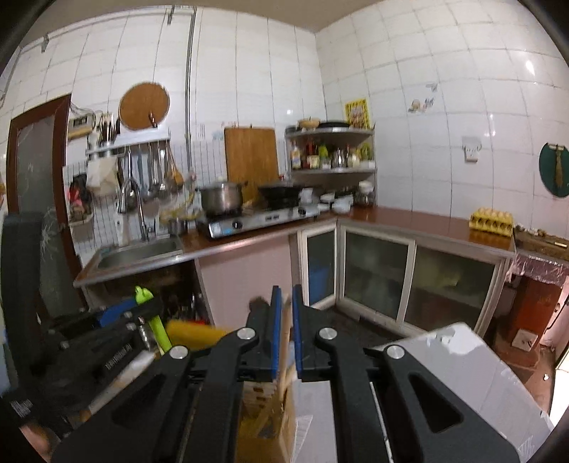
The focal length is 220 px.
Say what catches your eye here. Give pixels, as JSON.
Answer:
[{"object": "wooden chopstick", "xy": [284, 342]}]

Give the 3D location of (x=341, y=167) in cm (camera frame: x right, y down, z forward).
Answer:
(43.9, -52.3, 163.8)

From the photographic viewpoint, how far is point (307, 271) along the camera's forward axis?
1333mm

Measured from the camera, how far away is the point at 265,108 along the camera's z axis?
1.582m

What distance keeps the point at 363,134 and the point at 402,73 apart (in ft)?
2.158

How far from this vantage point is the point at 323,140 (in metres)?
1.738

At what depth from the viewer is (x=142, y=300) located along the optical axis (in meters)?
0.165

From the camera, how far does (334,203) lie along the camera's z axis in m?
1.615

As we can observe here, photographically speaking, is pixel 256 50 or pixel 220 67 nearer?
pixel 220 67

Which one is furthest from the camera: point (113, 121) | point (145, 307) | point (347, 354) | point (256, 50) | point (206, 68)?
point (256, 50)

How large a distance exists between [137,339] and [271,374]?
97mm

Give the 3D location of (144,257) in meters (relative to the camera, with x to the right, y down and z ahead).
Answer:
(-0.666, 0.112, 0.883)

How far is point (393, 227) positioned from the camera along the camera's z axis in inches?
42.34

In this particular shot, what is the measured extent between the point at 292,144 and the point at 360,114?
671 mm

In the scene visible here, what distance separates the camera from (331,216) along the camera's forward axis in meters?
1.441

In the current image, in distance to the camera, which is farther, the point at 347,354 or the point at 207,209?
the point at 207,209

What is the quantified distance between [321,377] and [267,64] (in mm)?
2104

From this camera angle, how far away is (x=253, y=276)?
3.871 feet
